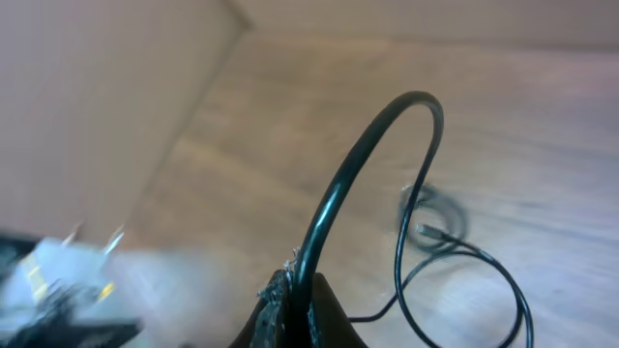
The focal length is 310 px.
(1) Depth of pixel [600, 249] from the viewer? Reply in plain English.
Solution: 373 millimeters from the camera.
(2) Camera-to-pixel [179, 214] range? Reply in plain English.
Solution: 774 millimeters, roughly.
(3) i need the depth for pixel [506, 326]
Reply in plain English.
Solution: 388 millimeters or so.
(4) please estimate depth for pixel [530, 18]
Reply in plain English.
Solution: Roughly 467 millimeters.
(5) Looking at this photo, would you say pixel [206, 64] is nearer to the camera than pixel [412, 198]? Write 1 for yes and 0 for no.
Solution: 0
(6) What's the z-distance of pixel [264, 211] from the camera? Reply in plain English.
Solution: About 646 millimeters from the camera.
